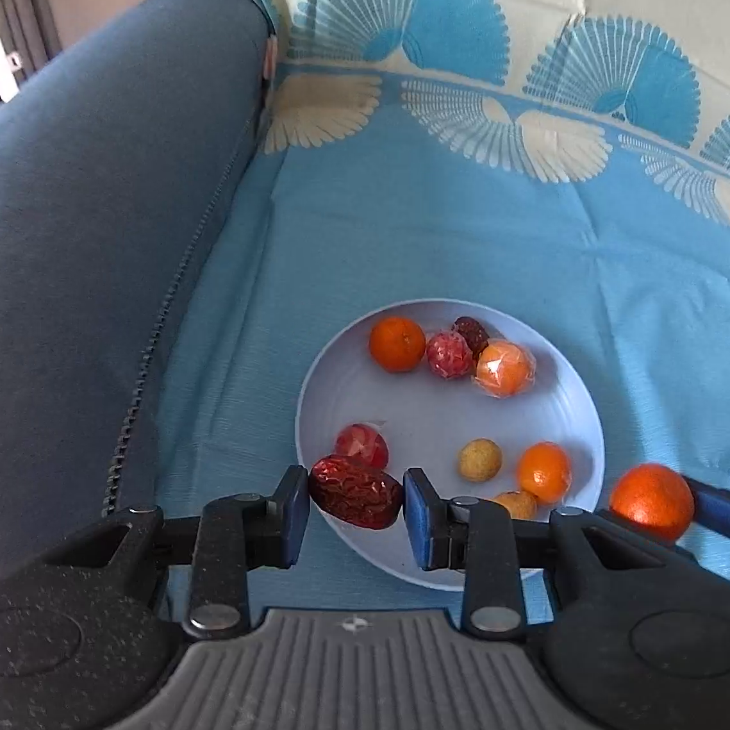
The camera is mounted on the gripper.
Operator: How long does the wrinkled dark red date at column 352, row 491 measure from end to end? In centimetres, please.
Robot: 2.8
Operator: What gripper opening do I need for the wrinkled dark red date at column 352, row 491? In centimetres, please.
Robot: 1.8
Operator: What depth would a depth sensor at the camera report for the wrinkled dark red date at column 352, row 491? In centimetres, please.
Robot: 13.4
